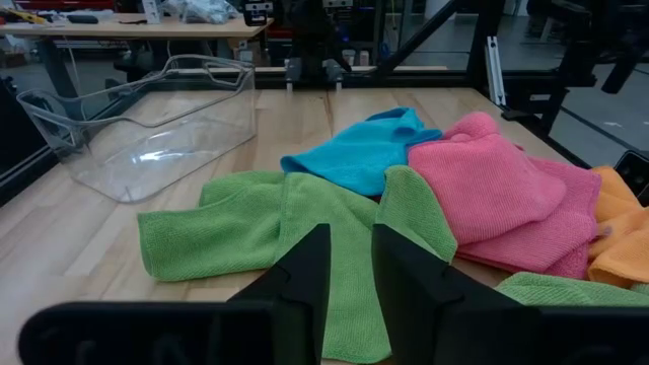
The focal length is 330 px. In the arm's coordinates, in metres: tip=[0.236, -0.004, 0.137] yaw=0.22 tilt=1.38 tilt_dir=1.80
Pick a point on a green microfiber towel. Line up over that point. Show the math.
Green microfiber towel: at (534, 289)
Spot straight below the gripper: below the image
Offset right in the image ≈ 0.136 m
Offset up in the image ≈ 0.076 m
Image right, in the arm's axes = (cos(yaw), sin(yaw)) = (cos(0.22), sin(0.22)) = (0.976, 0.218)
Image up, in the arm's axes = (-sin(yaw), cos(yaw)) = (-0.218, 0.976)
Move = offset right × image right + offset up × image up = 0.136 × (0.976, 0.218) + 0.076 × (-0.218, 0.976) = (0.116, 0.104) m
Goal = tip + move = (0.236, -0.004) + (0.116, 0.104) = (0.352, 0.100) m
Length of the move = √(0.116² + 0.104²) = 0.156 m
Lined up already (within 0.02 m)? 0.156 ≥ 0.02, so no
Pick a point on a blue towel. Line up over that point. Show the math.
Blue towel: at (350, 161)
Spot straight below the gripper: below the image
Offset right in the image ≈ 0.016 m
Offset up in the image ≈ 0.288 m
Image right, in the arm's axes = (cos(yaw), sin(yaw)) = (cos(0.22), sin(0.22)) = (0.976, 0.218)
Image up, in the arm's axes = (-sin(yaw), cos(yaw)) = (-0.218, 0.976)
Move = offset right × image right + offset up × image up = 0.016 × (0.976, 0.218) + 0.288 × (-0.218, 0.976) = (-0.047, 0.285) m
Goal = tip + move = (0.236, -0.004) + (-0.047, 0.285) = (0.189, 0.281) m
Length of the move = √((-0.047)² + 0.285²) = 0.289 m
Lined up already (within 0.02 m)? 0.289 ≥ 0.02, so no
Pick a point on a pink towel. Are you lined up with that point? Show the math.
Pink towel: at (517, 198)
Spot straight below the gripper: below the image
Offset right in the image ≈ 0.164 m
Offset up in the image ≈ 0.169 m
Image right, in the arm's axes = (cos(yaw), sin(yaw)) = (cos(0.22), sin(0.22)) = (0.976, 0.218)
Image up, in the arm's axes = (-sin(yaw), cos(yaw)) = (-0.218, 0.976)
Move = offset right × image right + offset up × image up = 0.164 × (0.976, 0.218) + 0.169 × (-0.218, 0.976) = (0.123, 0.201) m
Goal = tip + move = (0.236, -0.004) + (0.123, 0.201) = (0.359, 0.197) m
Length of the move = √(0.123² + 0.201²) = 0.236 m
Lined up (within 0.02 m)? 0.236 ≥ 0.02, so no
